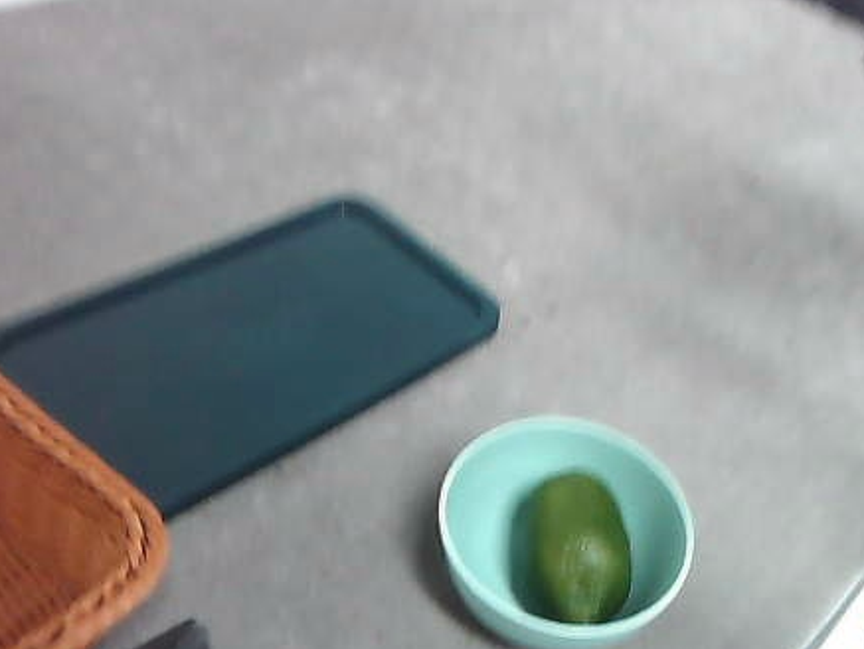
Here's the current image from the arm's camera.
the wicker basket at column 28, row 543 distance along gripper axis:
26.2 cm
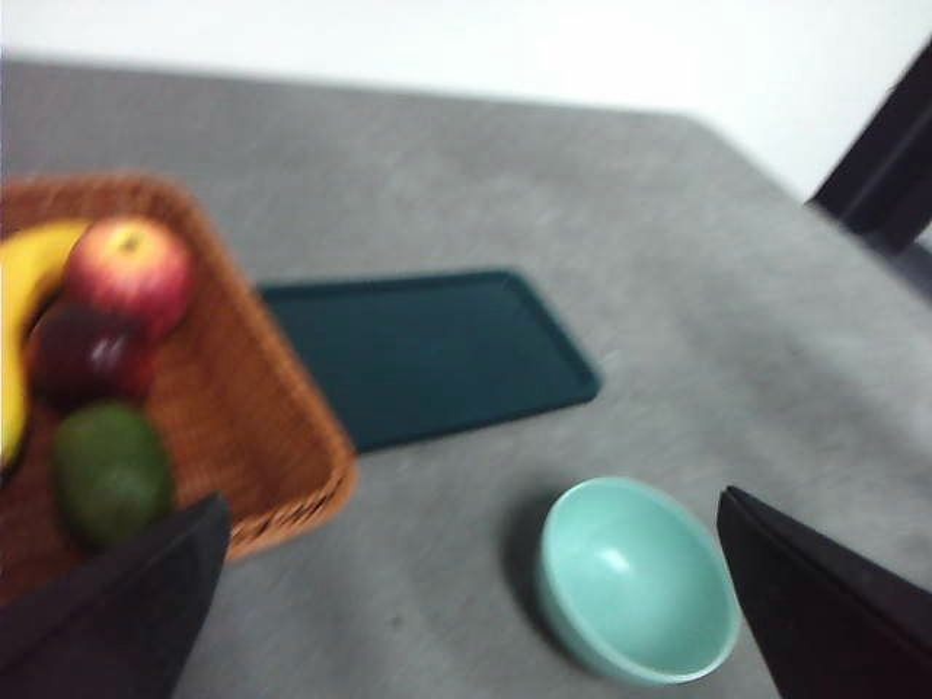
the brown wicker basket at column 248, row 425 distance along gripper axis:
25.9 cm
